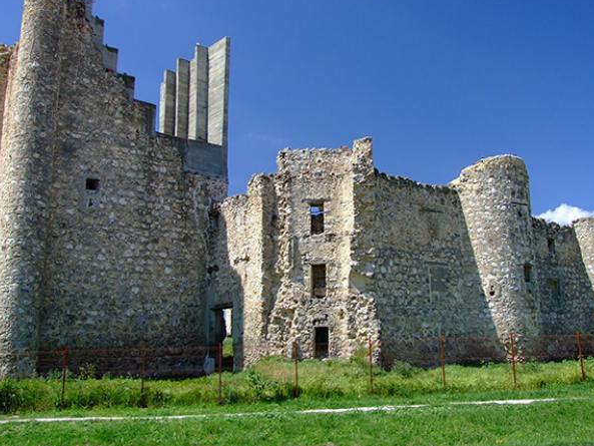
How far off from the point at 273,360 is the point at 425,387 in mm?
7283

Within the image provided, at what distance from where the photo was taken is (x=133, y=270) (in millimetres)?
27104

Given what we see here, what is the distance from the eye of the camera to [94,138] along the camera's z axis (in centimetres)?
2693

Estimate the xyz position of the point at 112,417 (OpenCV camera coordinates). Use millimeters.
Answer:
(-4719, 4988, 16723)

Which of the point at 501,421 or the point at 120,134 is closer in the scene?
the point at 501,421

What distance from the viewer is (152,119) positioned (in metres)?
28.7

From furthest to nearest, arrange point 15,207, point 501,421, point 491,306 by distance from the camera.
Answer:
1. point 491,306
2. point 15,207
3. point 501,421

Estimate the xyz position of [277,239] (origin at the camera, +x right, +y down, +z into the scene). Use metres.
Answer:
(-0.78, 0.66, 26.42)

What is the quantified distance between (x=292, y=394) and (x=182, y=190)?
1334 cm

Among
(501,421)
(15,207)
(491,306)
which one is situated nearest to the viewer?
(501,421)

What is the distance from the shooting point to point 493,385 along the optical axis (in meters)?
19.5

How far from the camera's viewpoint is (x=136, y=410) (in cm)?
1772

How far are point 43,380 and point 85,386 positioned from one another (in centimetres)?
351

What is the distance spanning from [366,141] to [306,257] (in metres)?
5.36

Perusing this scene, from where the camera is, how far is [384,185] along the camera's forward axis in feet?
87.3

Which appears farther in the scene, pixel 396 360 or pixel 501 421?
pixel 396 360

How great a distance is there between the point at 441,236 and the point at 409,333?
4.94 metres

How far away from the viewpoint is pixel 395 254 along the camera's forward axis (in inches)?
1036

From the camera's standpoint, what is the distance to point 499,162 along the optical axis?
29.0m

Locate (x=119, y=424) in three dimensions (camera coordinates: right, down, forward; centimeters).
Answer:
(-417, 475, 1536)

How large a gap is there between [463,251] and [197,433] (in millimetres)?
17717

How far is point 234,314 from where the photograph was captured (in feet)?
90.0
